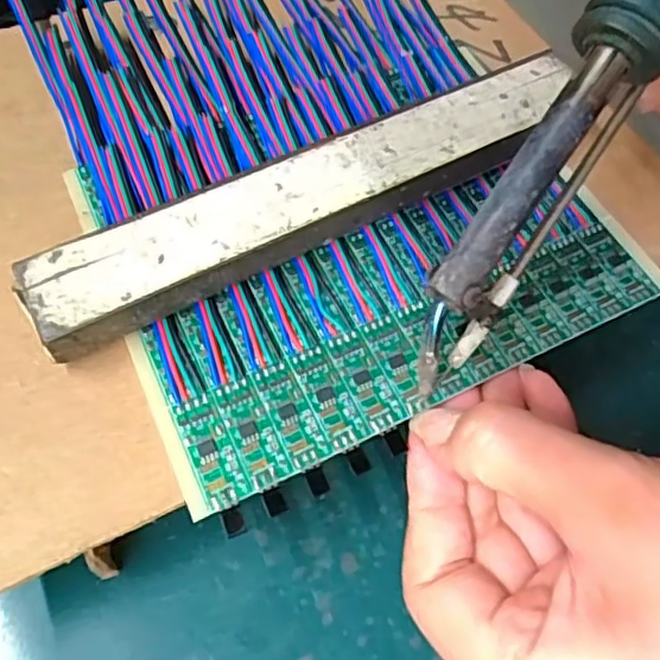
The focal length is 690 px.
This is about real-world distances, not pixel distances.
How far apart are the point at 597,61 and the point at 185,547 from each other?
18.6cm

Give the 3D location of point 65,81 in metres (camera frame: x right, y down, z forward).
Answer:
(-0.096, -0.092, 0.246)

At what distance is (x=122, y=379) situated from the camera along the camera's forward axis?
0.204 metres

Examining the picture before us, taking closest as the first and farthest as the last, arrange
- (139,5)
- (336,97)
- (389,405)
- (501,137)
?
(389,405)
(501,137)
(336,97)
(139,5)

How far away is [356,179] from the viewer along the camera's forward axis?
0.212 m

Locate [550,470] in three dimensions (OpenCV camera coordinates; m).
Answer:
(0.051, 0.032, 0.161)

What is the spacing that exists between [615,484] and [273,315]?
0.107 meters

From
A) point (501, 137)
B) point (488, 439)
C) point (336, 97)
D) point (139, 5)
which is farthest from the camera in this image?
point (139, 5)

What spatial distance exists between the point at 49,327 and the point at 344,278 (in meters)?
0.088

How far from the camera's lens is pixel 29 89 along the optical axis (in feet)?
0.836

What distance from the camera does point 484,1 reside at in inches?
11.47

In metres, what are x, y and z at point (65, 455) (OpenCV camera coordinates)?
(-0.072, 0.033, 0.194)

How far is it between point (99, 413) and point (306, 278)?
7.3 cm

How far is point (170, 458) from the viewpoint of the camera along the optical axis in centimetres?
19.3

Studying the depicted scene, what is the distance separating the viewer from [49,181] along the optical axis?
0.237 m

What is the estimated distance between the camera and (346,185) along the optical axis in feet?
0.692

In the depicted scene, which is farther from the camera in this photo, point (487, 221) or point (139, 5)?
point (139, 5)

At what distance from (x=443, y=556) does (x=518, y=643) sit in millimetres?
29

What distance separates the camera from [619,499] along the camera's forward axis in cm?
15.4

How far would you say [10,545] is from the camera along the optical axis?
0.601 feet

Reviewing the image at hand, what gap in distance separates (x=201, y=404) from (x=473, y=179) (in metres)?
0.121

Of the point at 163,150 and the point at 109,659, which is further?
the point at 163,150

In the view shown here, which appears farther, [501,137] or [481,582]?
[501,137]
